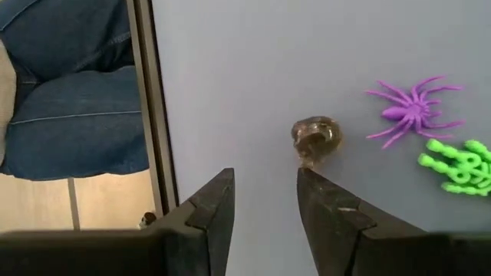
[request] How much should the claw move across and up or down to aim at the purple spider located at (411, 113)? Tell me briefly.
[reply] Translate 5.6 cm to the right and 3.1 cm up.
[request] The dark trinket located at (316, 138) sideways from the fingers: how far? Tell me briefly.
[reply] Just about 1.9 cm to the right.
